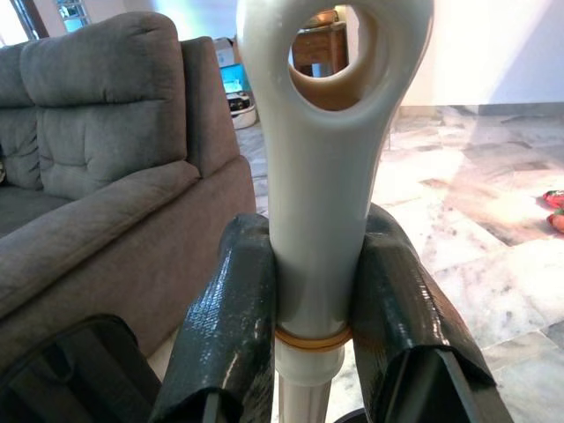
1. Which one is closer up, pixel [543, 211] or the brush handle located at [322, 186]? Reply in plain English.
Between the brush handle located at [322, 186] and pixel [543, 211], the nearer to the camera turns out to be the brush handle located at [322, 186].
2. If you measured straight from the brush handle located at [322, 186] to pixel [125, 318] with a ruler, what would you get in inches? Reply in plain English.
Between the brush handle located at [322, 186] and pixel [125, 318], the distance is 35.4 in.
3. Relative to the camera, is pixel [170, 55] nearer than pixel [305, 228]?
no
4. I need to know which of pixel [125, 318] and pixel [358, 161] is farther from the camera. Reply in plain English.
For pixel [125, 318] versus pixel [358, 161], the deeper object is pixel [125, 318].
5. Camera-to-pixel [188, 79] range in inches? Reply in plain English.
Pixel [188, 79] has a depth from the camera of 38.0 in.
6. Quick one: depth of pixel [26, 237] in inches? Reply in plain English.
Pixel [26, 237] has a depth from the camera of 31.2 in.
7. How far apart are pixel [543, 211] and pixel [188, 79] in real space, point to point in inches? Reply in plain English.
The distance of pixel [543, 211] from pixel [188, 79] is about 50.8 in.
